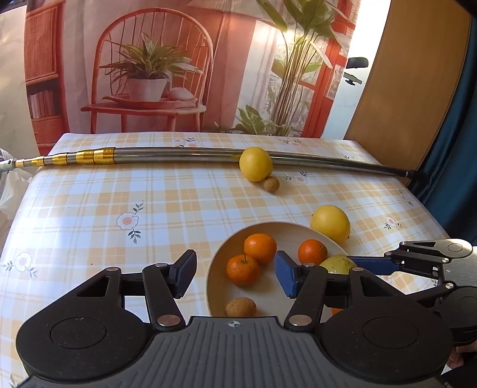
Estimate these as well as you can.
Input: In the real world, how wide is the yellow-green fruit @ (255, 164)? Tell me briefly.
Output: The real width of the yellow-green fruit @ (255, 164) is roughly 0.054 metres.
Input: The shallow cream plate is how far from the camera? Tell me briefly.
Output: The shallow cream plate lies at roughly 0.234 metres from the camera.
